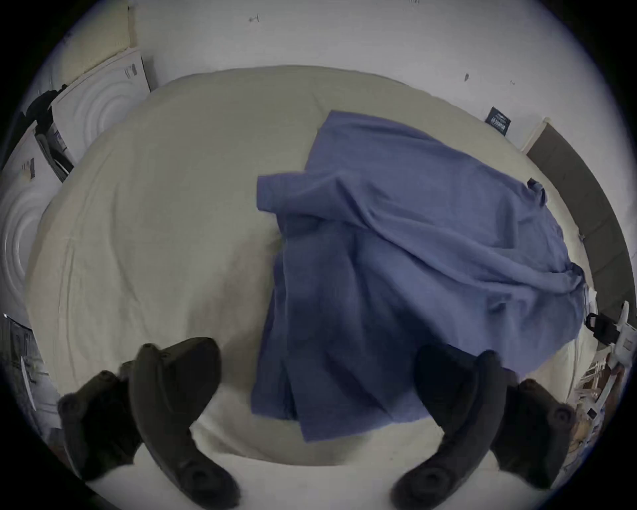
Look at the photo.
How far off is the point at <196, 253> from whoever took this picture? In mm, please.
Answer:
125 mm.
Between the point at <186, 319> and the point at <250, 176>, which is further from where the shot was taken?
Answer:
The point at <250, 176>.
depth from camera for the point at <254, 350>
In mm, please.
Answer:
105 mm.
